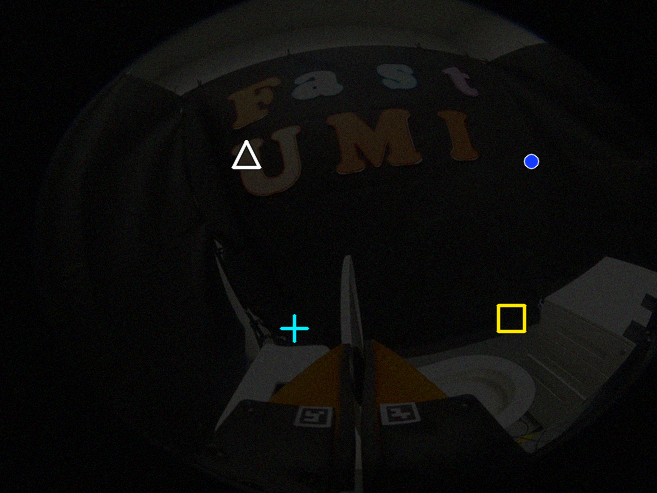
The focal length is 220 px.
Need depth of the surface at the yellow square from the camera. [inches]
43.7 inches
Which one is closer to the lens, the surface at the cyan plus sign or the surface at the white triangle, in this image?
the surface at the white triangle
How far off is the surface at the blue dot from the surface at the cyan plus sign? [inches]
77.7 inches
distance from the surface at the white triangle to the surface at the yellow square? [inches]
80.8 inches
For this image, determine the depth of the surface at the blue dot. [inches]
33.6 inches
